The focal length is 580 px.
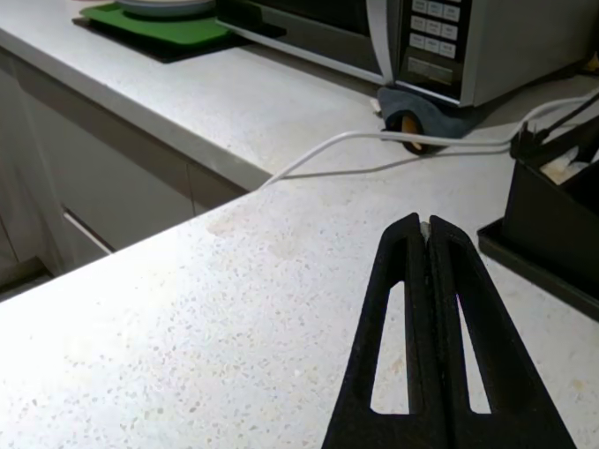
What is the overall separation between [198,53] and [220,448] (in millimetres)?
719

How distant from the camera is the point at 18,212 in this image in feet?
5.229

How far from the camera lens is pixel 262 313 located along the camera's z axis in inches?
16.82

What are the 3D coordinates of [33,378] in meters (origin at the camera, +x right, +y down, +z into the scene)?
(-0.169, 0.100, 0.386)

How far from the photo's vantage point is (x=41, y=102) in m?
1.116

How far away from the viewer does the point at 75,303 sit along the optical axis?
447 mm

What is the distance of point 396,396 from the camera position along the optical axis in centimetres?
35.5

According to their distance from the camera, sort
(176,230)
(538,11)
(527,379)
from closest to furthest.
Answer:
(527,379)
(176,230)
(538,11)

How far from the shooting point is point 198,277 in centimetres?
46.7

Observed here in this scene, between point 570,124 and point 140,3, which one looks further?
point 140,3

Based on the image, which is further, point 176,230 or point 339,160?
point 339,160

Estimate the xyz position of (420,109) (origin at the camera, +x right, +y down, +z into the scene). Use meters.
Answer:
(0.137, -0.128, 0.643)

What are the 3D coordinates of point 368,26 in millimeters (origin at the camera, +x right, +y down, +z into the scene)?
(87, -239, 712)

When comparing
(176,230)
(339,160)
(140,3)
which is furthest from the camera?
(140,3)

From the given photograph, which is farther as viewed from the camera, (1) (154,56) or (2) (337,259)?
(1) (154,56)

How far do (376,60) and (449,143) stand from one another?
0.169 meters

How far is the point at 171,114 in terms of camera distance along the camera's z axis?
74.4 cm

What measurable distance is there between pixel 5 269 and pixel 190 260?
138.8cm

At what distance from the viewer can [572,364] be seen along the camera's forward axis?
367 mm

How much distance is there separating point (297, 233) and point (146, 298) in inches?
5.48

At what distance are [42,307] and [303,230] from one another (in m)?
0.210

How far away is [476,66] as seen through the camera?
63.6 centimetres

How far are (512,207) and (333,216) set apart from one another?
0.165m
